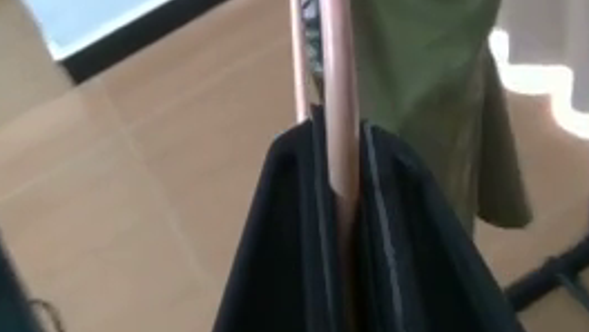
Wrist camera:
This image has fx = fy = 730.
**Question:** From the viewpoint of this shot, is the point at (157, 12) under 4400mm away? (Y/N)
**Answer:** Y

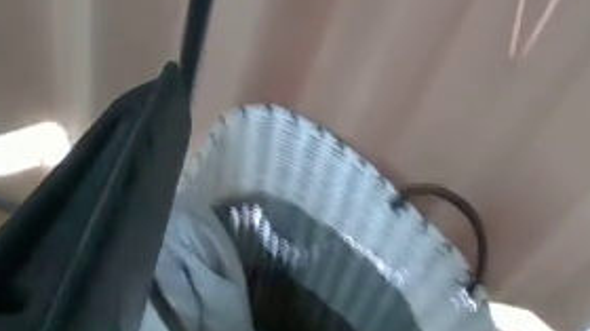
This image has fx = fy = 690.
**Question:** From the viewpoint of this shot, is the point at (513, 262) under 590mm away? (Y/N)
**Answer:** N

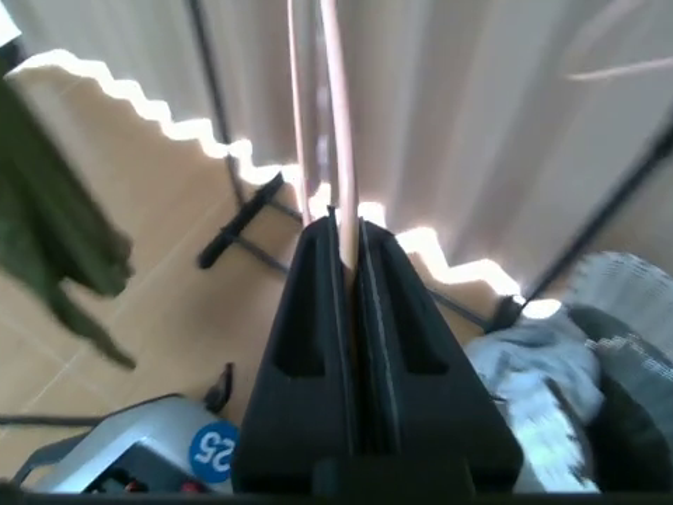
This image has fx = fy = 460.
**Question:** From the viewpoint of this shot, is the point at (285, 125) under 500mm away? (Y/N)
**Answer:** N

